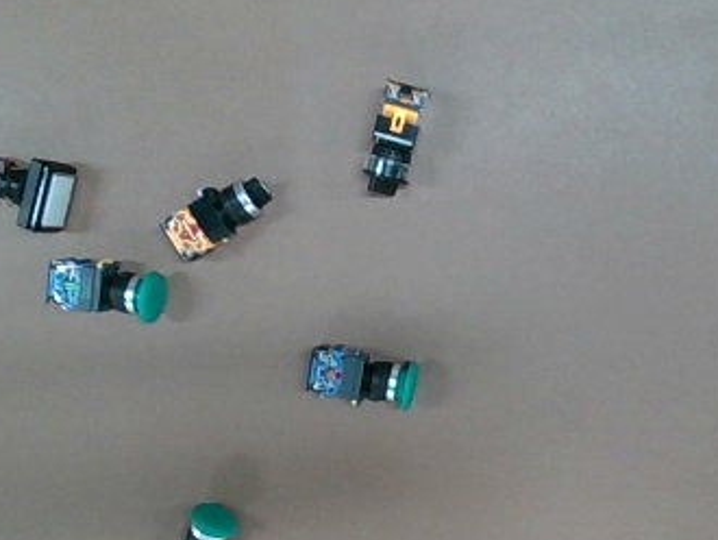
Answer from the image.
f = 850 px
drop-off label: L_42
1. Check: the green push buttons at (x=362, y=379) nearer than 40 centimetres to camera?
No.
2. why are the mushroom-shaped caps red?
They're green, not red.
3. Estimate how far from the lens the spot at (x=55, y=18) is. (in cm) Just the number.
65.1
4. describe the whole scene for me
A plain grey-brown surface is seen from above with six panel-control parts spread out on it. Three have green mushroom-style caps, two have black ends with orange on their bodies, and one at the left edge has a pale rectangular face. The parts at the left and bottom edges are partly cut off, and the right side is empty.
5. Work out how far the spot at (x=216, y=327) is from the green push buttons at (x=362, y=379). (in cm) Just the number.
12.1
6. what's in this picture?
Several industrial push buttons and switch-type panel components lie scattered on a plain grey-brown surface.
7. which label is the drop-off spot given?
The drop-off label is L_42.
